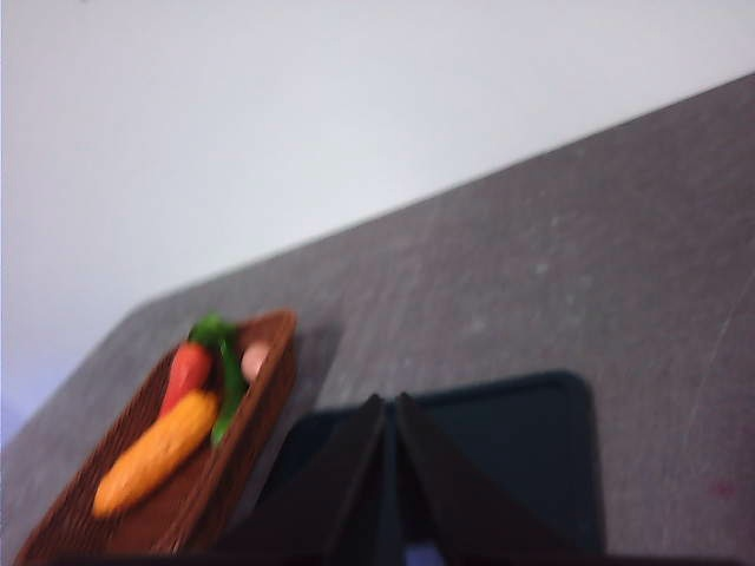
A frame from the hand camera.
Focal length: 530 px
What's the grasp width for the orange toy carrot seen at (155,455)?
approx. 1.9 inches
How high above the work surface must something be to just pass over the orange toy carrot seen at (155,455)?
approx. 2.2 inches
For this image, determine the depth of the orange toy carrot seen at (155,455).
approx. 19.6 inches
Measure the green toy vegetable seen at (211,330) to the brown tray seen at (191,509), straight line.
approx. 8.3 inches
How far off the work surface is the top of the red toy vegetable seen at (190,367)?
approx. 3.2 inches
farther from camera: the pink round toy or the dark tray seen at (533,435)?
the pink round toy
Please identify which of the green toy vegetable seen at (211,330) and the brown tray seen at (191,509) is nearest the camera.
the brown tray
